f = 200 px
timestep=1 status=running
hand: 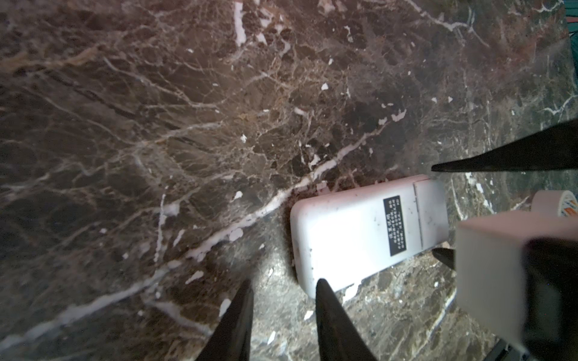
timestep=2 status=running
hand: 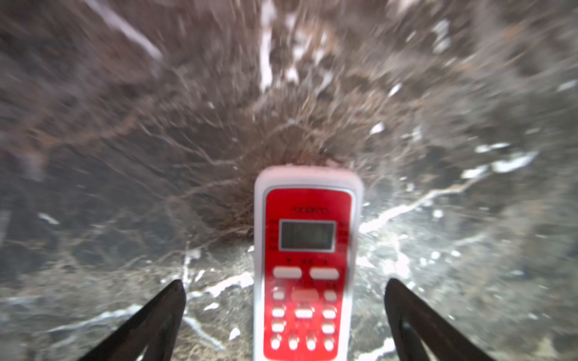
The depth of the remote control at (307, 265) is 106 mm.
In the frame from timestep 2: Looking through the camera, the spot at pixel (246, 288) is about 125 mm away.
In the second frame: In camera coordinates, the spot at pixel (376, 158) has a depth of 112 mm.
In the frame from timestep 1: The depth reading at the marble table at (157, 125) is 102 mm.
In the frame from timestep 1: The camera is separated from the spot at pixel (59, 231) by 85 mm.
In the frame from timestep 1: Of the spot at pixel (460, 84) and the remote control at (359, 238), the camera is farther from the spot at pixel (460, 84).
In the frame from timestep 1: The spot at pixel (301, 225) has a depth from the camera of 116 mm.
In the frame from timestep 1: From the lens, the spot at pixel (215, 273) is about 109 mm away.
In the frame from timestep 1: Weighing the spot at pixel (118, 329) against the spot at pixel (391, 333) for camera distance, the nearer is the spot at pixel (118, 329).
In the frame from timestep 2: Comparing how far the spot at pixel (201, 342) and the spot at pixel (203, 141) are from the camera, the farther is the spot at pixel (201, 342).
